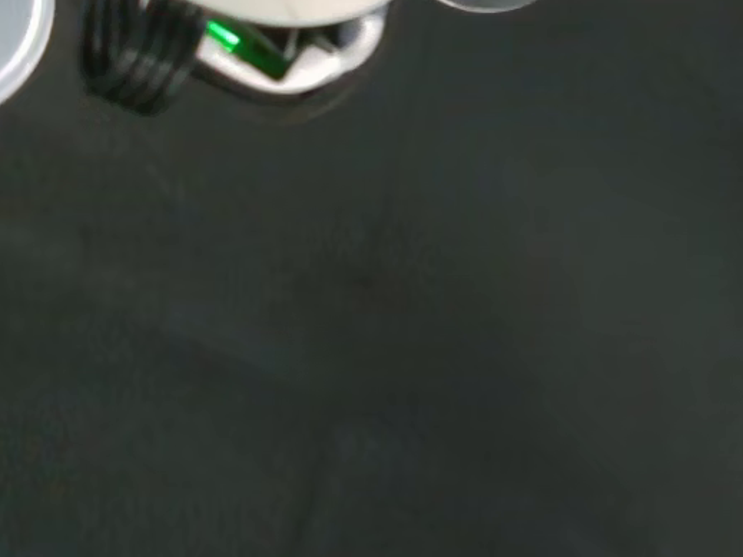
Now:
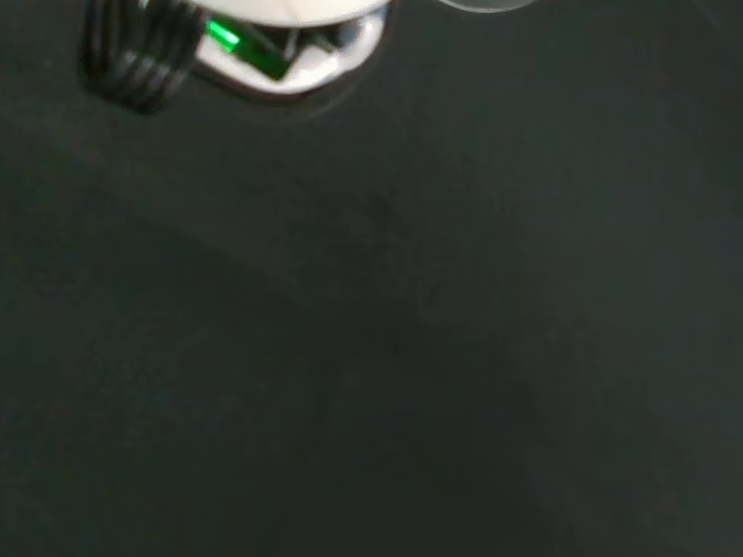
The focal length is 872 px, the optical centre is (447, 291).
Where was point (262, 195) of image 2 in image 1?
[239, 280]
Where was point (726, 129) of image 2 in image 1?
[716, 159]
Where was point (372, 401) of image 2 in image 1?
[369, 469]
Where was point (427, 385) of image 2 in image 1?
[425, 447]
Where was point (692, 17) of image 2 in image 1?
[666, 56]
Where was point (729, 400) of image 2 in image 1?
out of view
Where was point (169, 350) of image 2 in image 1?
[156, 440]
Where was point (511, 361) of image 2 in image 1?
[511, 413]
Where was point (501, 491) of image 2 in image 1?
[514, 546]
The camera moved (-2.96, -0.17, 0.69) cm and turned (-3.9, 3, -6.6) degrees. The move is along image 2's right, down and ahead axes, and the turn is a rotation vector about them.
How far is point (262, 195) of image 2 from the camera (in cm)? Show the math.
Match in image 1: (239, 280)
Lens distortion: small
With the camera's turn undone = (239, 280) rotated by (3.9, -3, 6.6) degrees = (195, 193)
Parallax in x = 195 - 262 = -67 px
Pixels from centre = 195 - 447 = -252 px
Depth = (focal length * move right - pixels from centre * move ahead) / parallax = (872 * (-2.96) - (-252) * 0.69) / (-67) = (-2581.12 - (-173.88)) / (-67) = -2407.24 / (-67) = 35.9 cm
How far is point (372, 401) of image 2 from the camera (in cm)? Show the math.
Match in image 1: (369, 469)
Lens distortion: small
With the camera's turn undone = (369, 469) rotated by (3.9, -3, 6.6) degrees = (307, 396)
Parallax in x = 307 - 372 = -65 px
Pixels from centre = 307 - 447 = -140 px
Depth = (focal length * move right - pixels from centre * move ahead) / parallax = (872 * (-2.96) - (-140) * 0.69) / (-65) = (-2581.12 - (-96.6)) / (-65) = -2484.52 / (-65) = 38.2 cm
